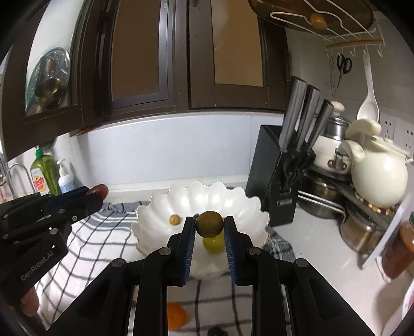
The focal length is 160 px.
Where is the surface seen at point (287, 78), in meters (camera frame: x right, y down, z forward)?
(0.275, -0.350, 0.434)

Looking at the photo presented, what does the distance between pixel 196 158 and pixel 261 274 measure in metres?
0.42

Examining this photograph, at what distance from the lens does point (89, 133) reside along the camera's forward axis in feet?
1.24

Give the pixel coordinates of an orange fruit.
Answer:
(176,315)

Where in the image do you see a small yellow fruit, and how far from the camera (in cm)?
[174, 220], 36.7 cm

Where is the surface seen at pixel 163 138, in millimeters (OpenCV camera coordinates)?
(-127, -111, 427)

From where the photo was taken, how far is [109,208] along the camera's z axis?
42.7cm

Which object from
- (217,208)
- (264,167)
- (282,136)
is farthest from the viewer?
(217,208)

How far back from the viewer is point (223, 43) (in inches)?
15.12

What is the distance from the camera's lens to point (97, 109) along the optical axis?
16.68 inches

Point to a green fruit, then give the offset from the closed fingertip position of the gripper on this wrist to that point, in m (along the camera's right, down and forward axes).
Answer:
(214, 244), offset (0.007, 0.087, 0.149)

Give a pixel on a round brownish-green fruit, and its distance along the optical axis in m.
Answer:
(208,224), 0.117 m

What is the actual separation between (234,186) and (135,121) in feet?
1.20

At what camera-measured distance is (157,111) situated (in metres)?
0.50

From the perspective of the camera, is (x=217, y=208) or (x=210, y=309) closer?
(x=210, y=309)

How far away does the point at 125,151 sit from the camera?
425 mm

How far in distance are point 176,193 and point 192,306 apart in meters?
0.29

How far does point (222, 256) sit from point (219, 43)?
59.8 cm

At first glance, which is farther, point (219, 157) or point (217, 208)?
point (219, 157)

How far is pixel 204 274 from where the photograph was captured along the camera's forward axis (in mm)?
193

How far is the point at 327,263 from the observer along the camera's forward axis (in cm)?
23.6
